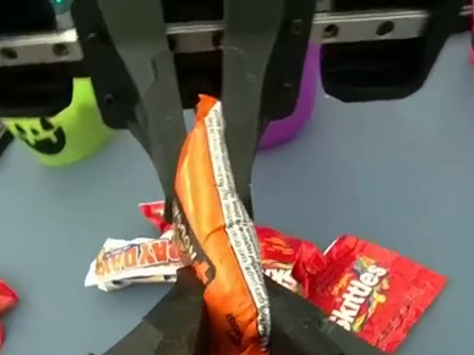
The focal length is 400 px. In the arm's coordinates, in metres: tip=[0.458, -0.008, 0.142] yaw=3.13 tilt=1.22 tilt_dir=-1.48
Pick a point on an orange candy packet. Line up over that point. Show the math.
Orange candy packet: pixel (221, 233)
Going straight down, the gripper lands at: (223, 293)
Gap right in the picture ≈ 0.005 m
Gap up in the picture ≈ -0.002 m
Picture right, in the arm's axes = (cos(yaw), sin(yaw)) = (cos(3.13), sin(3.13)) = (-1.000, 0.012)
Picture up, in the arm's axes = (-sin(yaw), cos(yaw)) = (-0.012, -1.000)
Move = gap right * picture right + gap up * picture up = 0.005 * (-1.000, 0.012) + (-0.002) * (-0.012, -1.000) = (-0.005, 0.002) m
New position = tip + move = (0.458, -0.008) + (-0.005, 0.002) = (0.453, -0.006) m
Length of the move = sqrt((-0.005)^2 + 0.002^2) = 0.005 m
Lined up before moving (within 0.02 m)? 0.005 < 0.02, so yes
